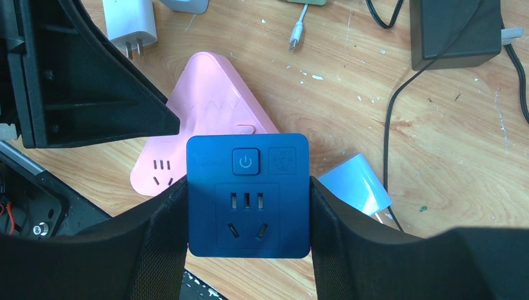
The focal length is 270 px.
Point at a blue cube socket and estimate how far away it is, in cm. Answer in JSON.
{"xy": [248, 184], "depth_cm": 12.5}
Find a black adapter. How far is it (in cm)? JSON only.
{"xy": [440, 18], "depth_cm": 17.5}
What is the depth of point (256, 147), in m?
0.125
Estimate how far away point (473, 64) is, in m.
0.188
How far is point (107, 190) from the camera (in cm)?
27.6
